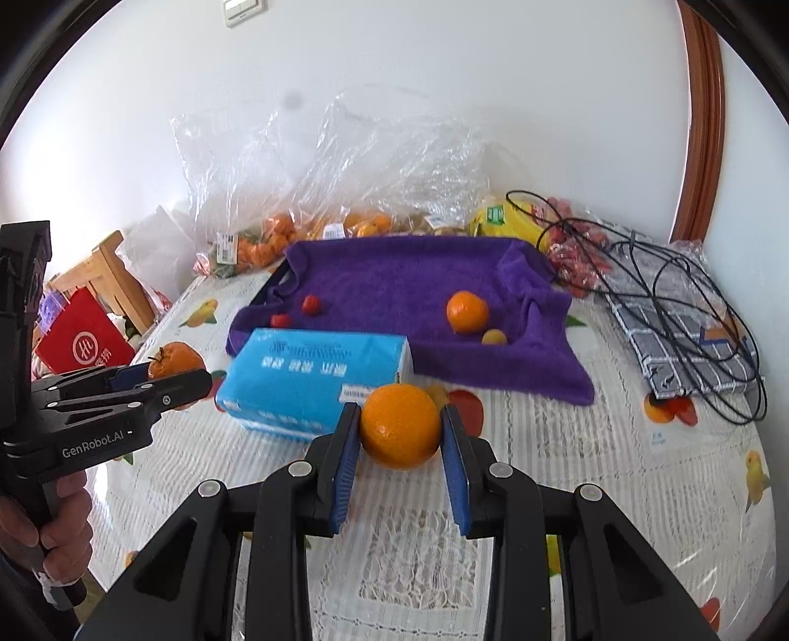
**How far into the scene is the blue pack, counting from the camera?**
222 mm

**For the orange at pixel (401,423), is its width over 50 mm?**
no

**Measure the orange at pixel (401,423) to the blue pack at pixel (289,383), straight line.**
146 mm

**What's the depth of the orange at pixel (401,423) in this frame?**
103 mm

